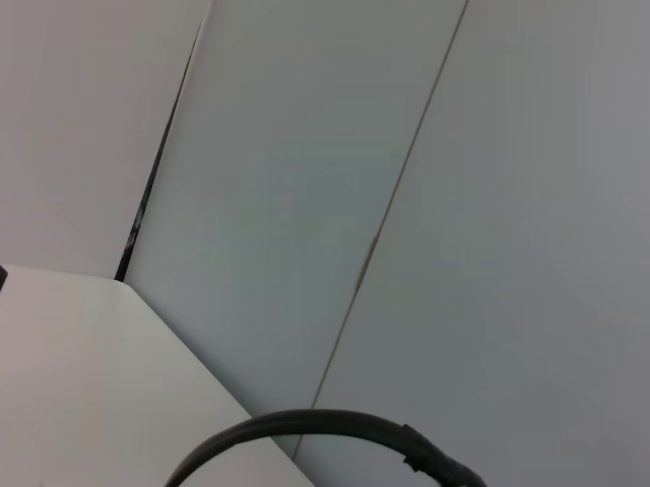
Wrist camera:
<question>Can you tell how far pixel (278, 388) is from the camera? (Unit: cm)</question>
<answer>56.8 cm, roughly.</answer>
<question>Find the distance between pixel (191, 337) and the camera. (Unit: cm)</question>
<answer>It's roughly 68.6 cm from the lens.</answer>
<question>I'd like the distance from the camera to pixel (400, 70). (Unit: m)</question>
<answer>It's roughly 0.508 m from the lens.</answer>
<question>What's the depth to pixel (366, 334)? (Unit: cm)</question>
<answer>Depth: 49.7 cm.</answer>
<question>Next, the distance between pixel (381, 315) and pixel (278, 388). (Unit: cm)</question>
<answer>I get 14.1 cm.</answer>
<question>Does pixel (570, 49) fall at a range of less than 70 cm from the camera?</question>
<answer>Yes</answer>
